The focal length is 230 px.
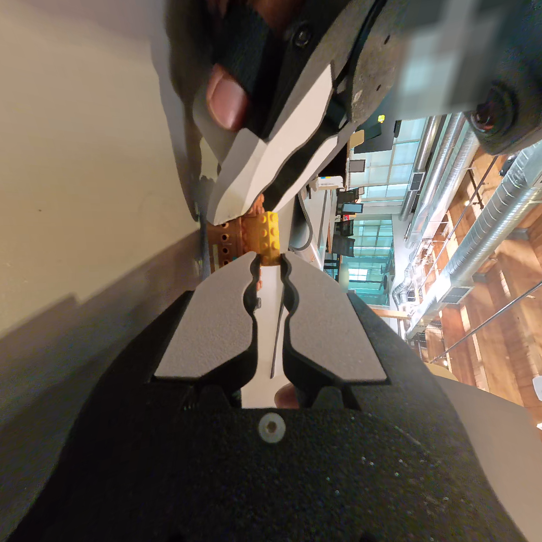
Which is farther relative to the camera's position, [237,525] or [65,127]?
[65,127]

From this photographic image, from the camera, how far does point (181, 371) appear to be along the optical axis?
0.212ft

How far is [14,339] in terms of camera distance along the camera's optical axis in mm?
67

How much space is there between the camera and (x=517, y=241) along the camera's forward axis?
3.32 meters

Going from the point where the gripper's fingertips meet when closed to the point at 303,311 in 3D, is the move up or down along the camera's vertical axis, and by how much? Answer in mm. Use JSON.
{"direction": "down", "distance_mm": 25}

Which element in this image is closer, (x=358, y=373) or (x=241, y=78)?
(x=358, y=373)

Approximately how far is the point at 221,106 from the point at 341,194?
171.36 inches

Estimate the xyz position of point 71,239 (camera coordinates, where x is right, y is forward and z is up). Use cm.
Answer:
(-7.0, 7.9, 1.1)

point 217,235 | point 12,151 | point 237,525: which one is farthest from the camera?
point 217,235

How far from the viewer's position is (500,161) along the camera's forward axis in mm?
3599

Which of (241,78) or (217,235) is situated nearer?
(241,78)

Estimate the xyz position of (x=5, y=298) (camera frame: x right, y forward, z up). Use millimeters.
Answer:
(-76, 65, -8)

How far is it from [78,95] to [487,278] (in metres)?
5.45

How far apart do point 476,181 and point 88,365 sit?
233.99 inches

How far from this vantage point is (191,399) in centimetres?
6.0

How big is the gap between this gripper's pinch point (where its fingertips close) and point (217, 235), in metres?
0.04

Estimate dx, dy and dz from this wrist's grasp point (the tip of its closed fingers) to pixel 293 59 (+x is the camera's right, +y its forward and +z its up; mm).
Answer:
(9, -56, 72)

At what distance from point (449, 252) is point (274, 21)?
19.822ft

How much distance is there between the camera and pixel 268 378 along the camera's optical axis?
0.30 m

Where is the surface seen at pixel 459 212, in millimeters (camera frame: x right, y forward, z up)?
(3891, 4688, 1214)

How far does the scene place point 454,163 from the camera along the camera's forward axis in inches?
169.61

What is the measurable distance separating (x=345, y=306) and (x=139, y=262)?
9.4cm

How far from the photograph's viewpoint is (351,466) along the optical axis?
44 mm

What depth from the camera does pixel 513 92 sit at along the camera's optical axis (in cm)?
9.1

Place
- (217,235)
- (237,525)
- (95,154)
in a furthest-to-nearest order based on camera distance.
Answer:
(217,235) > (95,154) > (237,525)

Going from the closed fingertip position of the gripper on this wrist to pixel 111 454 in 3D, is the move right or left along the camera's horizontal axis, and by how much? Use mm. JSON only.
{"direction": "left", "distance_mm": 34}
